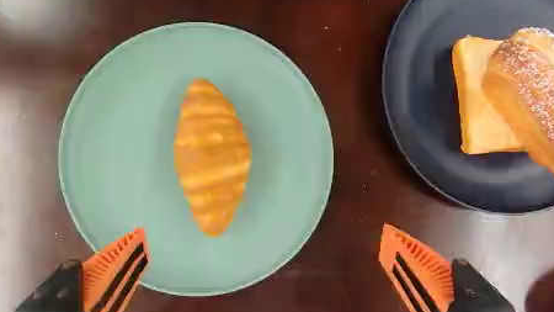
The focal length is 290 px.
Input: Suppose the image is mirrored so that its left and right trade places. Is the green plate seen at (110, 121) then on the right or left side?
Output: Right.
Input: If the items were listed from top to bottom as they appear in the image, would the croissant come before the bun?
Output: No.
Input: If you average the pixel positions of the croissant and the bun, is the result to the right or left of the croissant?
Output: Right.
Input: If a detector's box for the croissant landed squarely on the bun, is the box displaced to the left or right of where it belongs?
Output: Right.
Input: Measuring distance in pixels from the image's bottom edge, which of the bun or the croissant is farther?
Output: The bun.
